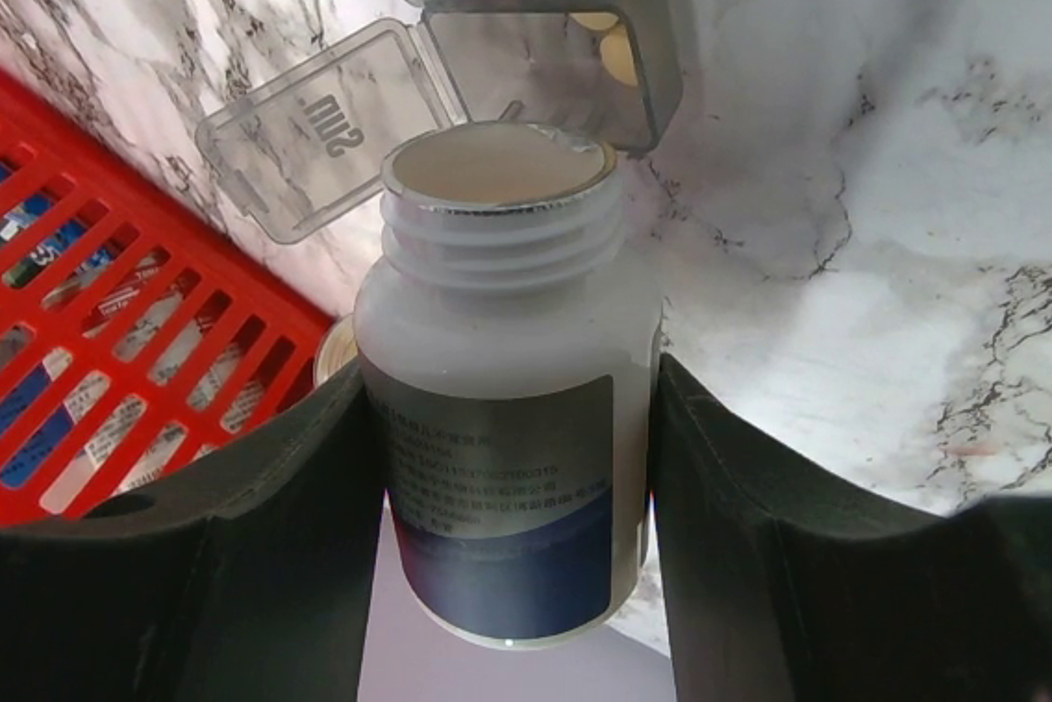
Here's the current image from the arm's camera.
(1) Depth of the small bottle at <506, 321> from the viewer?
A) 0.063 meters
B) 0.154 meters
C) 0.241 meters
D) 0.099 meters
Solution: D
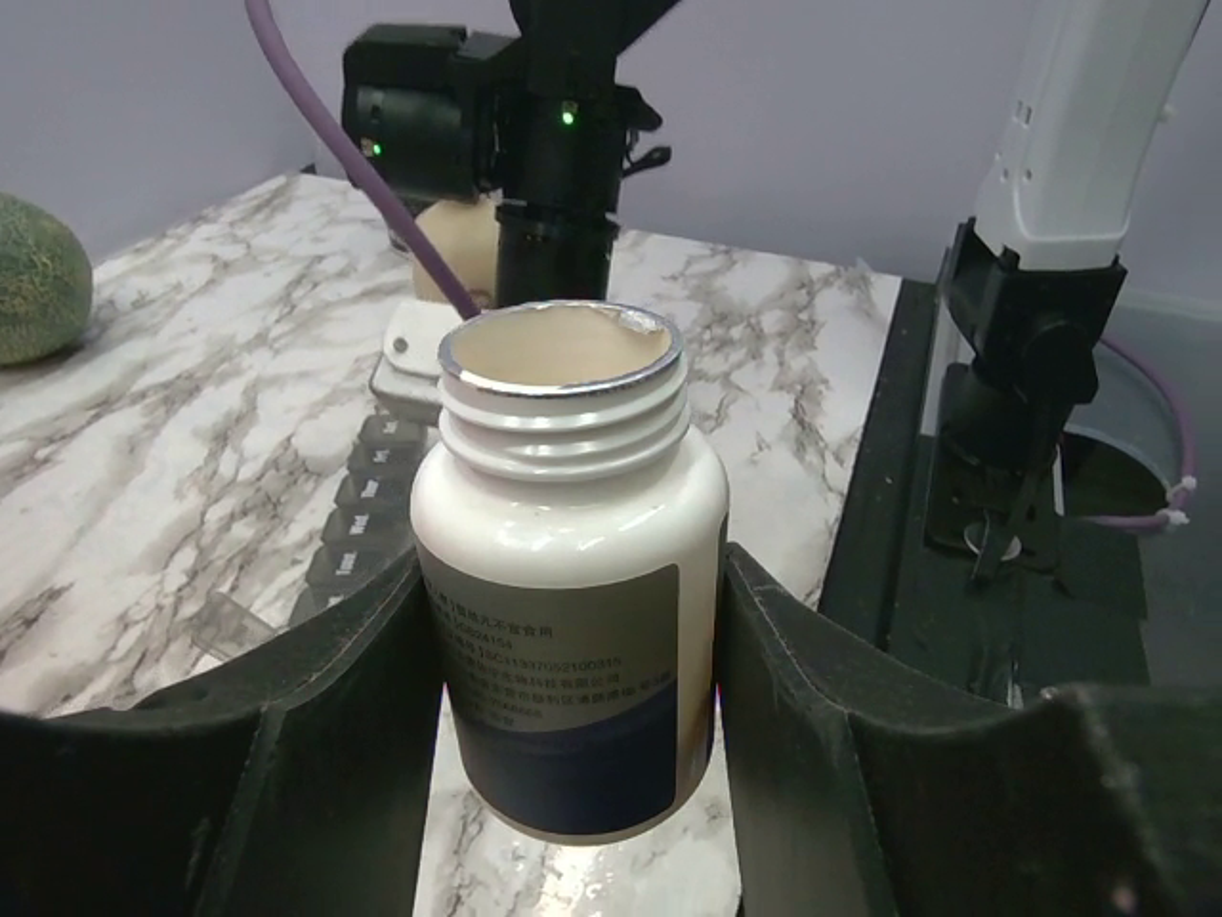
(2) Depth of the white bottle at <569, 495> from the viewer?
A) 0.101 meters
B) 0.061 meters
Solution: A
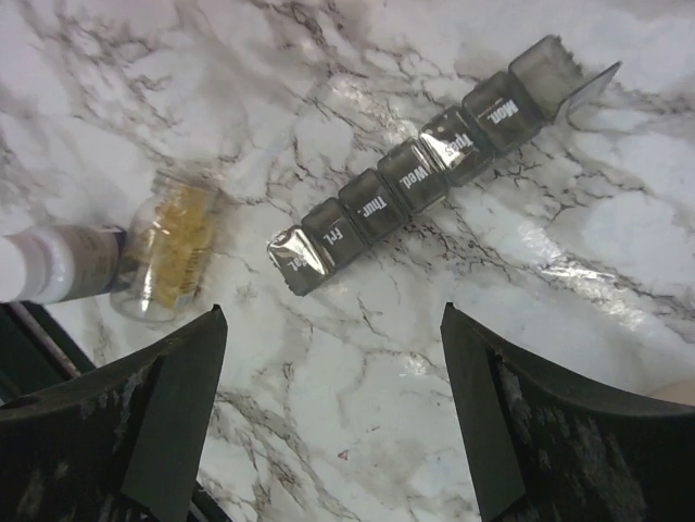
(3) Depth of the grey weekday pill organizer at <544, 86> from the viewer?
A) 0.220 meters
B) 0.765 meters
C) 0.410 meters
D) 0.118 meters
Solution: A
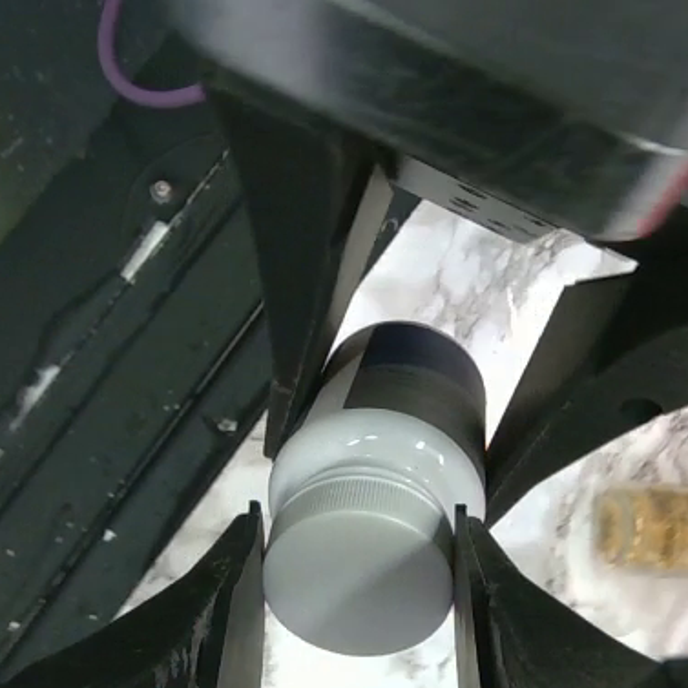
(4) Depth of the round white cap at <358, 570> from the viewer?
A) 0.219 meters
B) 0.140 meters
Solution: B
